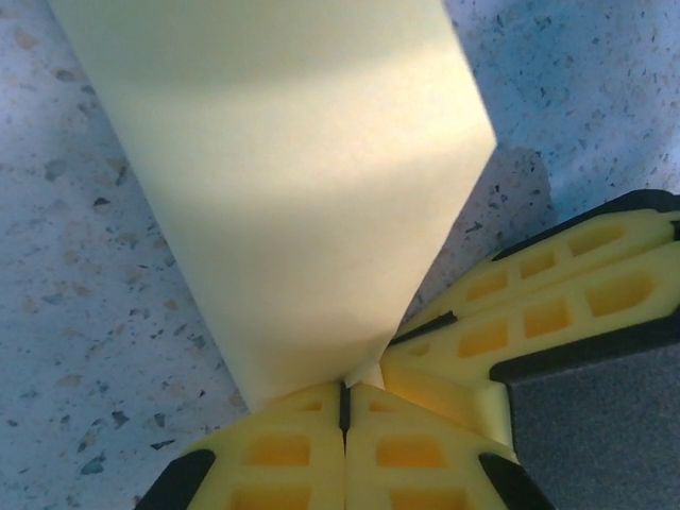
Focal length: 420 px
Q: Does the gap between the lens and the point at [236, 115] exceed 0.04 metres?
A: Yes
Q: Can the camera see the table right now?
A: Yes
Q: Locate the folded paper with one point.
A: [308, 182]
